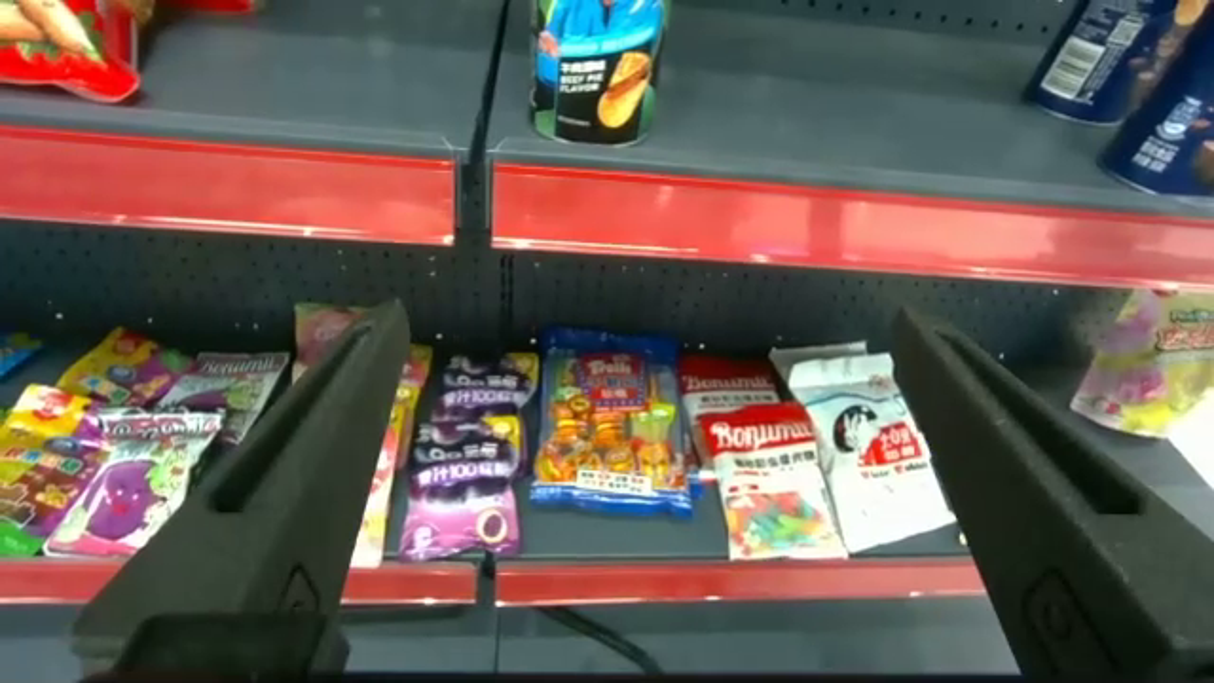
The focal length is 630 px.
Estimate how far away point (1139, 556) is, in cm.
7.3
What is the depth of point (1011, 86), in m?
0.47
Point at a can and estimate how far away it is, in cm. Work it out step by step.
Pixel: (596, 36)
Endpoints: (533, 73), (657, 73)
Size in pixels = 657 - 533 = 124 px
Actual size: about 5.9 cm
Depth = focal length * actual size / size in pixels = 630 * 5.9 / 124 = 30.0 cm
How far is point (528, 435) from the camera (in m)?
0.69
